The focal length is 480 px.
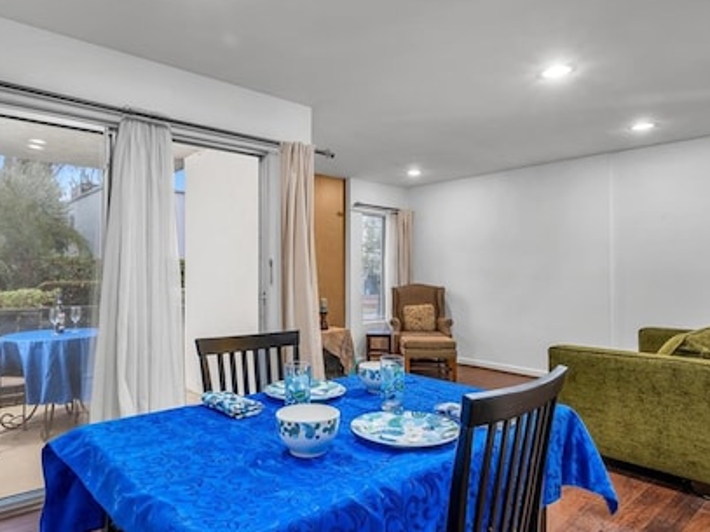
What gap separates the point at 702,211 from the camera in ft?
15.2

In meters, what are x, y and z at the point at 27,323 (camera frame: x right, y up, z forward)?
(-1.82, -0.32, 2.50)

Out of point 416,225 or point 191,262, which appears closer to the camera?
point 191,262

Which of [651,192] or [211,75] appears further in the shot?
[651,192]

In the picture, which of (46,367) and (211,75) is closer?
(46,367)

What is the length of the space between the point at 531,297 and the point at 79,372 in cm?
488

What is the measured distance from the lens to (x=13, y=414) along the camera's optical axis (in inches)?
99.9

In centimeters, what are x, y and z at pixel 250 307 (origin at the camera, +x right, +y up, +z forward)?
(-83, -34, 366)

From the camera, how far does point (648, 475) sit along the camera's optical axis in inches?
119

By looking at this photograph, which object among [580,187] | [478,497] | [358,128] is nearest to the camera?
[478,497]

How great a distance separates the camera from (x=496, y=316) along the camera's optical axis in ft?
20.1

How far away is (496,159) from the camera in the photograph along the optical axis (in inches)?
217

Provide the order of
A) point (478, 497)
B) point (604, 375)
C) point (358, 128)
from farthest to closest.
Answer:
point (358, 128), point (604, 375), point (478, 497)

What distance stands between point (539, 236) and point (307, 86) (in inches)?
141

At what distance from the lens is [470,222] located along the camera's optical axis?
6.39 meters

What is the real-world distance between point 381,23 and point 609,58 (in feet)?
4.76

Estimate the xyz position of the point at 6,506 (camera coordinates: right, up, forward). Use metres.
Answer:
(-1.83, -1.26, 2.31)

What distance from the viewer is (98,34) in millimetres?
2532

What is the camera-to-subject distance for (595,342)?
525cm

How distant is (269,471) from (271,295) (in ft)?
8.17

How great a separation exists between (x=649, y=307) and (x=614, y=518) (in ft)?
10.0

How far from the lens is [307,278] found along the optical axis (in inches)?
136

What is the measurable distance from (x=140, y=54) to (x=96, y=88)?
332mm
